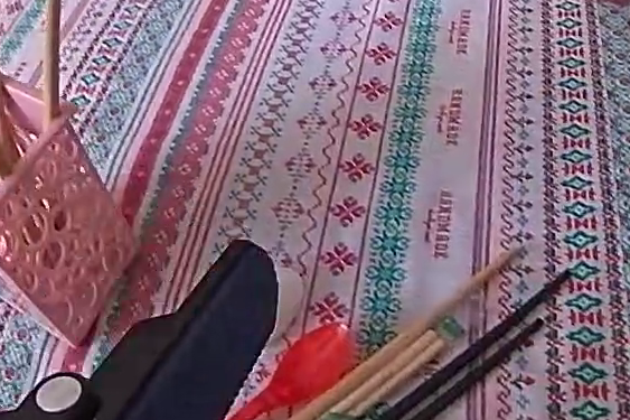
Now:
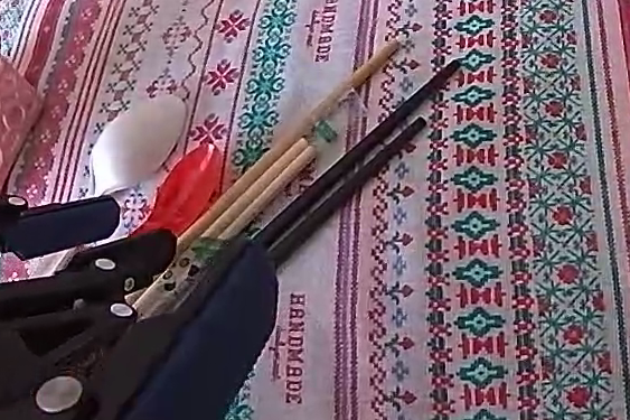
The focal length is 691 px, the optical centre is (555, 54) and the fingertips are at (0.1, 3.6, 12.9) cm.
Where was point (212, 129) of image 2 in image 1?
[332, 307]
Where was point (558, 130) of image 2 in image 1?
out of view
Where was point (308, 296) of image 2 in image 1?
out of view
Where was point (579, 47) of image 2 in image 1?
out of view
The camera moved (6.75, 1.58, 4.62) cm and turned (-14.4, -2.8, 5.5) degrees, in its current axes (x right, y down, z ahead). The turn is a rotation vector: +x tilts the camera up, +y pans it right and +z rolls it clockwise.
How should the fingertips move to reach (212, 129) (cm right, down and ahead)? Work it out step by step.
Match in image 1: (332, 307)
Lens distortion: too large to triangulate
Depth: about 26.7 cm
Right of the camera: about -14.6 cm
Down from the camera: about 3.2 cm
Offset = (right, down, depth) - fingertips = (-14.6, 3.2, 26.7) - (0.1, 3.6, 12.9) = (-14.7, -0.4, 13.8) cm
Between the fingers? no
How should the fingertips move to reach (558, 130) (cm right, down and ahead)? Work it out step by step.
Match in image 1: out of view, so can't triangulate
Depth: about 26.2 cm
Right of the camera = (x - centre x) * depth / focal length = (558 - 555) * 26.2 / 691 = 0.1 cm
Down from the camera = (y - centre y) * depth / focal length = (130 - 54) * 26.2 / 691 = 2.9 cm
Offset = (right, down, depth) - fingertips = (0.1, 2.9, 26.2) - (0.1, 3.6, 12.9) = (0.0, -0.7, 13.3) cm
Between the fingers? no
